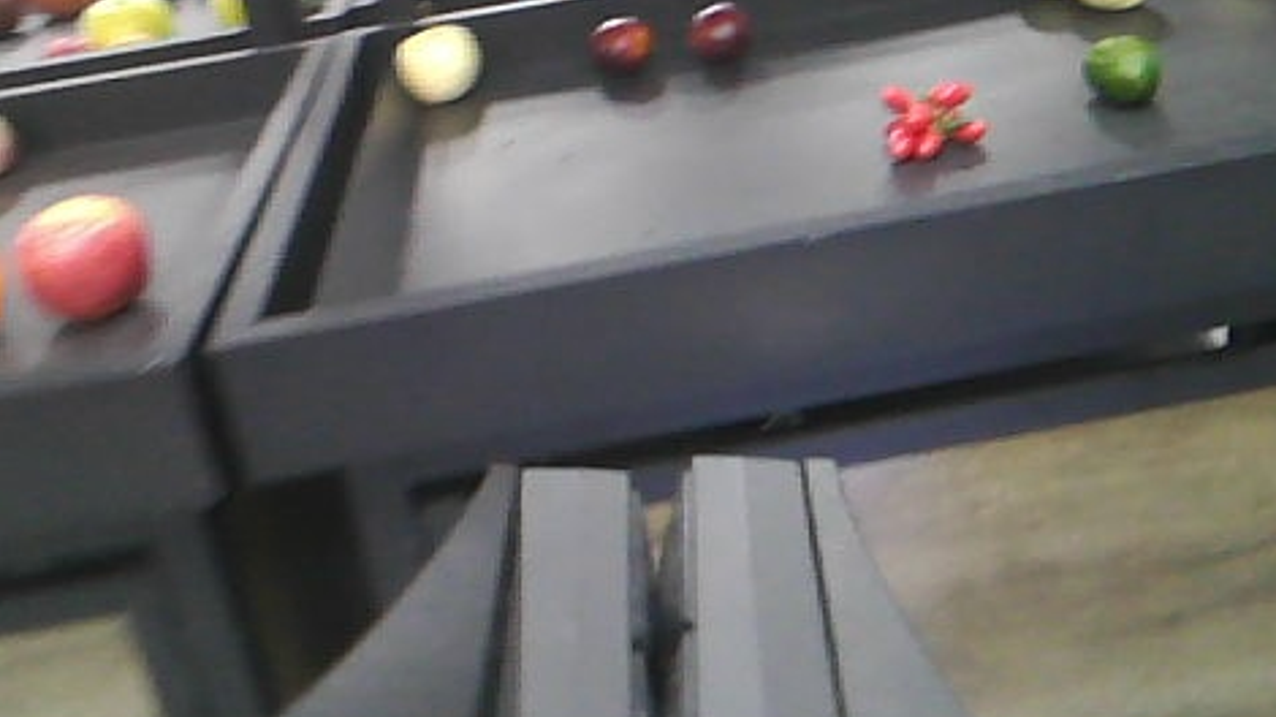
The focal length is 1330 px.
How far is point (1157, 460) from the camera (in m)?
0.997
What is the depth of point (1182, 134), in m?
1.035
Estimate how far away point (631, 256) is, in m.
0.824
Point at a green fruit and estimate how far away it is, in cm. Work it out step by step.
Pixel: (1122, 63)
Edge pixels: (1122, 36), (1122, 104)
Apparent size = 104 - 36 = 68 px
Real size: about 5.6 cm
Depth = focal length * real size / apparent size = 1330 * 5.6 / 68 = 109.5 cm
